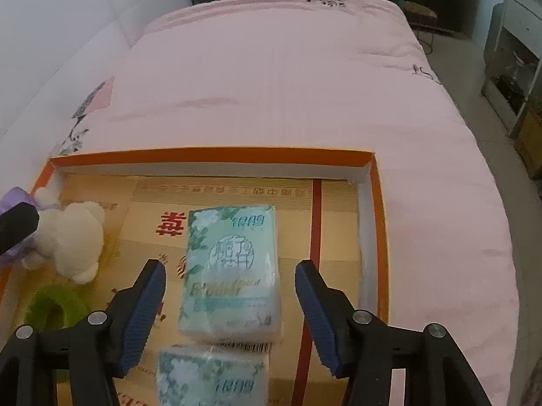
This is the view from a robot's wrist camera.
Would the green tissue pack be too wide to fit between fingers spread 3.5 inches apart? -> no
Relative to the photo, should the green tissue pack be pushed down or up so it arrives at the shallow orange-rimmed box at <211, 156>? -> up
